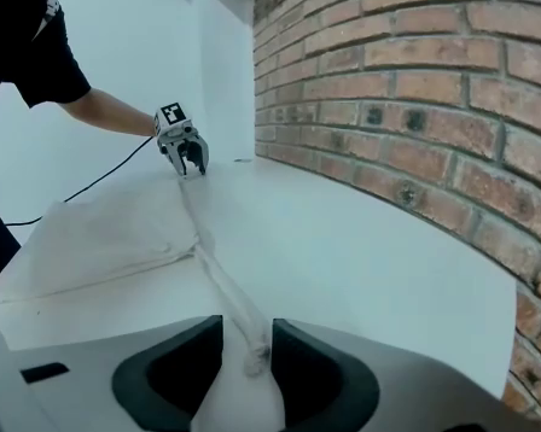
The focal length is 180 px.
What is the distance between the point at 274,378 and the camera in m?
0.088

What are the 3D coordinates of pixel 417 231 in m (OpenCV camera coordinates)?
(0.215, 0.018, 0.233)

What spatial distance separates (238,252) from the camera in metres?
0.180

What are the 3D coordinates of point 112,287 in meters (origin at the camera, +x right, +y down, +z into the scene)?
(-0.142, 0.064, 0.123)

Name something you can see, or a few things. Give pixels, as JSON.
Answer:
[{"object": "brick wall", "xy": [435, 86]}]

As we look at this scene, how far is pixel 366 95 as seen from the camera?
0.995 ft

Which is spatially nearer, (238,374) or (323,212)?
(238,374)

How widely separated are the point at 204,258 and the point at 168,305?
0.186 ft

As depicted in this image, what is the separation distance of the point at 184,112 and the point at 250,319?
48.7 cm

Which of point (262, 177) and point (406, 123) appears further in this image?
point (262, 177)

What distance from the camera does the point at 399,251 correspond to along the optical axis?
0.619ft

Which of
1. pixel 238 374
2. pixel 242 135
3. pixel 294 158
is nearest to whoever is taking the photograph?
pixel 238 374

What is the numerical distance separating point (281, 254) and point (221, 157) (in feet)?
2.108

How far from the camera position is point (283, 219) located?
0.249 metres

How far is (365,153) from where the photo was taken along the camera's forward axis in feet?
1.117

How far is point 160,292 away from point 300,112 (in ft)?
1.706

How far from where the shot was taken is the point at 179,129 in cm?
40.6

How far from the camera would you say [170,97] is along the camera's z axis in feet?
1.995
